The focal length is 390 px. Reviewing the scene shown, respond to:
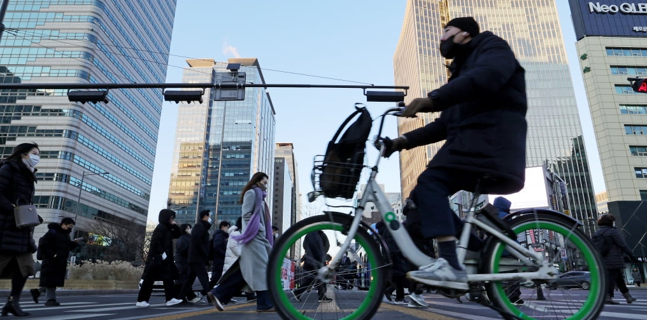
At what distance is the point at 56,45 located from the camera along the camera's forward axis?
59.1m

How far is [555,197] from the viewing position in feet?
100

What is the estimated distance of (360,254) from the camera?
232 cm

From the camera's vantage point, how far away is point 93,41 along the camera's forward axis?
59.5m

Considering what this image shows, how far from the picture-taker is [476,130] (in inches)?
84.6

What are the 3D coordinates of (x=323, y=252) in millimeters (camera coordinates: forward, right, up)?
(2321, 0, -553)

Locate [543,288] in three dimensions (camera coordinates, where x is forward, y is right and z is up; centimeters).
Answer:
(217, 121, -71)

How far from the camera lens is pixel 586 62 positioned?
190 ft

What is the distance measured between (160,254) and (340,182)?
5.56m

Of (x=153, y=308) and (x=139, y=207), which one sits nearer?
(x=153, y=308)

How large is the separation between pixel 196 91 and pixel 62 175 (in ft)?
183

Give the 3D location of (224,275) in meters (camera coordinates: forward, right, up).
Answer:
(4.88, -1.26, -1.47)

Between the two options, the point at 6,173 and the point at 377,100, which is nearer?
the point at 6,173

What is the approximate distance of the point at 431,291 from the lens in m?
2.17

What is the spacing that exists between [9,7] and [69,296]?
72968mm

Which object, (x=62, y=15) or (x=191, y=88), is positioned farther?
(x=62, y=15)

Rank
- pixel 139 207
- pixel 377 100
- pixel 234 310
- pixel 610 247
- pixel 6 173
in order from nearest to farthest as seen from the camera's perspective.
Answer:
pixel 6 173 < pixel 234 310 < pixel 610 247 < pixel 377 100 < pixel 139 207

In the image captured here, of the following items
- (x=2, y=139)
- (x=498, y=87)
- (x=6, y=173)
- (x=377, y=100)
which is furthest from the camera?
(x=2, y=139)

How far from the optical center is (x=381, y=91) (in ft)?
33.0

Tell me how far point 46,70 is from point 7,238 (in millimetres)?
70264

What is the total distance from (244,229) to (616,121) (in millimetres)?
63976

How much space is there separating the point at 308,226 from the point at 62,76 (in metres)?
70.0

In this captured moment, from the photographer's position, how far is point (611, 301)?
712 centimetres
